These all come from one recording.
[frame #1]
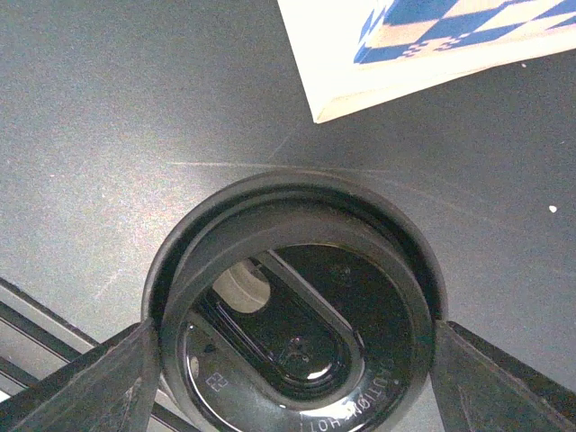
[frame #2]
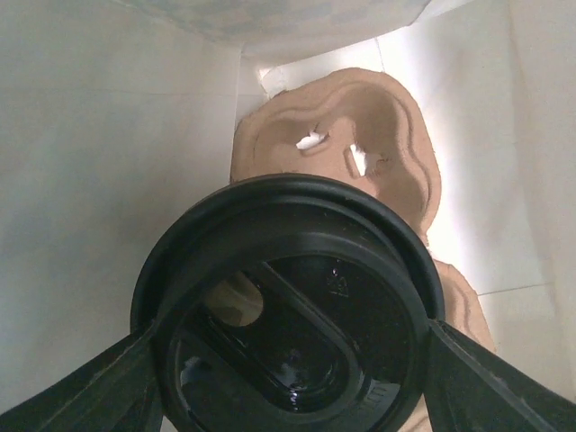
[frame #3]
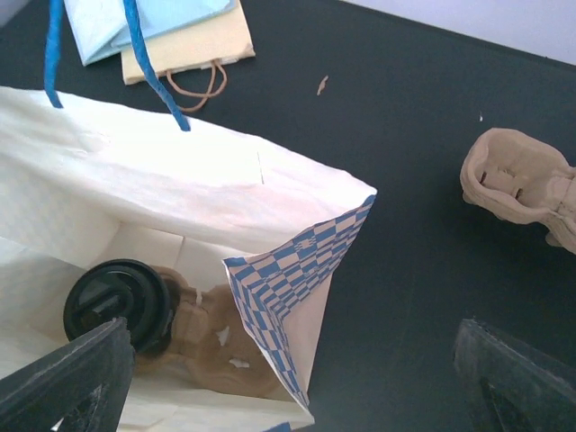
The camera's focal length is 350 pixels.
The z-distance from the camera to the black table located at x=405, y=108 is 518 millimetres.
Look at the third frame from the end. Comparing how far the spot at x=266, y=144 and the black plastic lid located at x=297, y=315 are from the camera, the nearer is the black plastic lid located at x=297, y=315.
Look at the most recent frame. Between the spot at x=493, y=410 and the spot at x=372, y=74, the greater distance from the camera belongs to the spot at x=372, y=74.
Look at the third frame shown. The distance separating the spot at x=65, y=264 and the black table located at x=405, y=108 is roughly 481 millimetres.
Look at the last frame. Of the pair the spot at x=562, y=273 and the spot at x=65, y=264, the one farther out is the spot at x=562, y=273.
